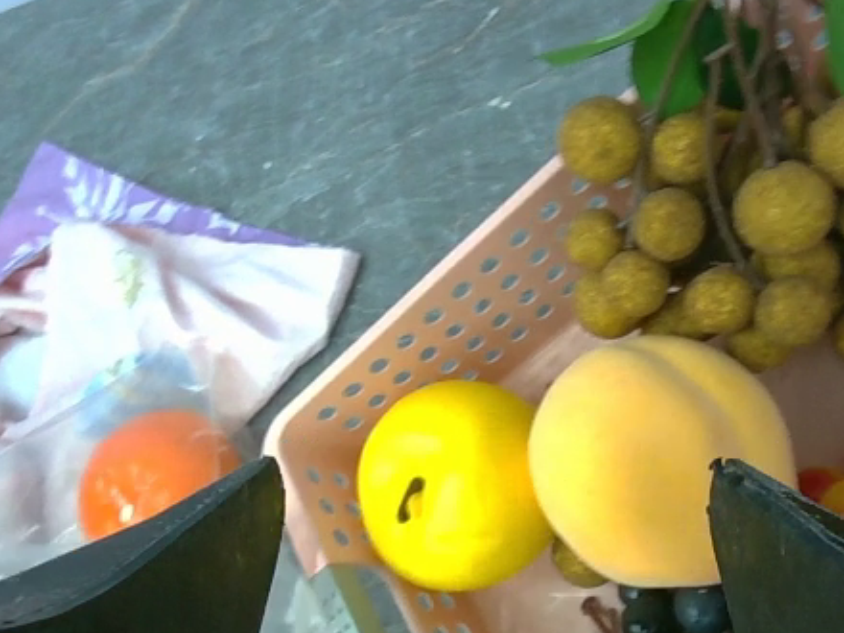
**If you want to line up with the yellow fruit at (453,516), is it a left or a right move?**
left

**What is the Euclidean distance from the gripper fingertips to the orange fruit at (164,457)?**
10.8 inches

